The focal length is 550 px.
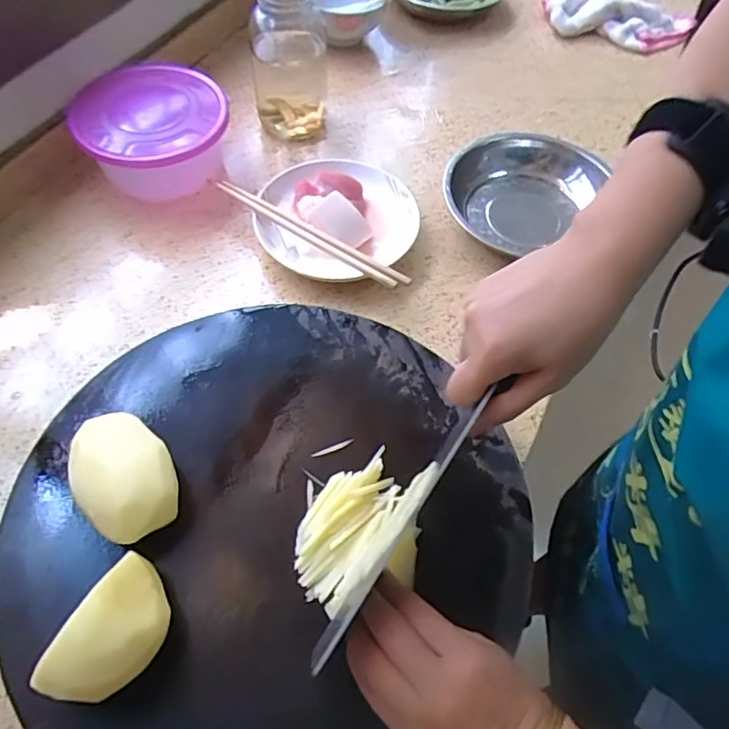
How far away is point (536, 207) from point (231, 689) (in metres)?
0.57

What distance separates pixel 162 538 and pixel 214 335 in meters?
0.17

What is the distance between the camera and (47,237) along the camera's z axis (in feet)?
1.93

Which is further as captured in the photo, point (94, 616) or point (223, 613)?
point (223, 613)

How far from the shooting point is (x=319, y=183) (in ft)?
1.98

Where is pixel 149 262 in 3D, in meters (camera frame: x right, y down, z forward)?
(-0.223, -0.106, 0.575)

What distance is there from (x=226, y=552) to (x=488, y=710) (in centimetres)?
19.3

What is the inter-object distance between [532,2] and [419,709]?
1.02 m

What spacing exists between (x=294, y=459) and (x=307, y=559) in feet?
0.25

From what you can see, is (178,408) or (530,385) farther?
(178,408)

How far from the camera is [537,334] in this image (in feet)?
0.97

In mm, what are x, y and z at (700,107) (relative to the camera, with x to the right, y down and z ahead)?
(178, -136, 295)

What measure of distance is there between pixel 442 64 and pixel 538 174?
0.938 ft

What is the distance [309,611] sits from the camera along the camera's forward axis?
0.37 meters

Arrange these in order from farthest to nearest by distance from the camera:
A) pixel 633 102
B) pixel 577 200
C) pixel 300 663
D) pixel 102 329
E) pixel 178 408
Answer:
pixel 633 102
pixel 577 200
pixel 102 329
pixel 178 408
pixel 300 663

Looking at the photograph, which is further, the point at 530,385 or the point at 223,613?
the point at 223,613

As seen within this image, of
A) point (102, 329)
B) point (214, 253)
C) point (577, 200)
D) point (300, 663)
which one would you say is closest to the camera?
point (300, 663)

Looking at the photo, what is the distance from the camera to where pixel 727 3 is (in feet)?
1.04

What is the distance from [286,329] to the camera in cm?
48.8

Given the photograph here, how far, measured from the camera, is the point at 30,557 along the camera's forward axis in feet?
1.26

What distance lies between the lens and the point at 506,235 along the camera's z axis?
62.2cm

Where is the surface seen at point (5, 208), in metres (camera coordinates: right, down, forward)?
(-0.380, -0.165, 0.586)

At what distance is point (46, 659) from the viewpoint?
29.5cm
